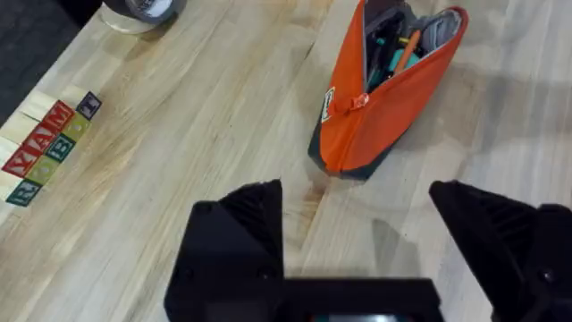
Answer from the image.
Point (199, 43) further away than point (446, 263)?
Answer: Yes
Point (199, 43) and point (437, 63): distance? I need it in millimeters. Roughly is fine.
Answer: 303 mm
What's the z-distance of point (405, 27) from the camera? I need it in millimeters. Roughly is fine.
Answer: 408 mm
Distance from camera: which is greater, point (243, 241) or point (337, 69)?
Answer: Point (337, 69)
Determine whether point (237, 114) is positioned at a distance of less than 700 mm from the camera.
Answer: Yes
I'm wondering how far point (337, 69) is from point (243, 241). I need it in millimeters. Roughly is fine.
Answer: 282 mm
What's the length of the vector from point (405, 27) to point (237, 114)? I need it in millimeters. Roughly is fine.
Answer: 237 mm
